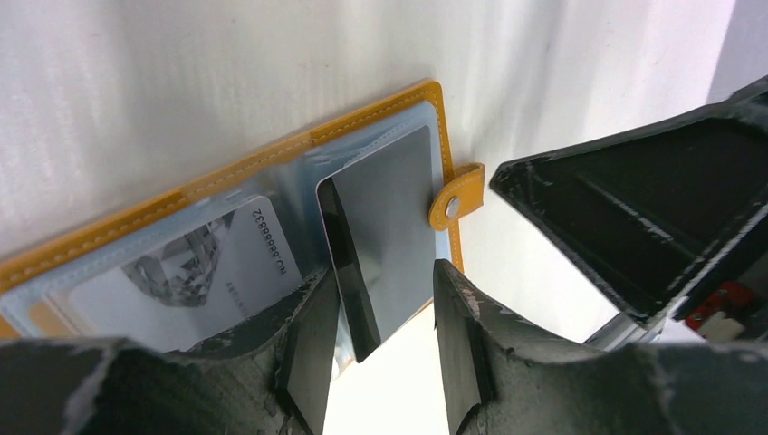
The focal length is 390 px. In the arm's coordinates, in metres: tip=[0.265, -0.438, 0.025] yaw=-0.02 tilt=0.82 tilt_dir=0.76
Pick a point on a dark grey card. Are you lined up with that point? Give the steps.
Dark grey card: pixel (389, 217)
Going straight down, the gripper lands at: (378, 263)
Offset right in the image: about 0.006 m
Offset up in the image: about 0.018 m
Image right, in the arm's axes = (cos(yaw), sin(yaw)) = (cos(-0.02), sin(-0.02)) = (1.000, -0.020)
Image up, in the arm's axes = (-sin(yaw), cos(yaw)) = (0.020, 1.000)
Move = offset right * image right + offset up * image up = 0.006 * (1.000, -0.020) + 0.018 * (0.020, 1.000) = (0.006, 0.018) m
Goal = tip + move = (0.265, -0.438) + (0.006, 0.018) = (0.271, -0.420) m
Distance to move = sqrt(0.006^2 + 0.018^2) = 0.019 m
Lined up (within 0.02 m)? 0.019 < 0.02, so yes
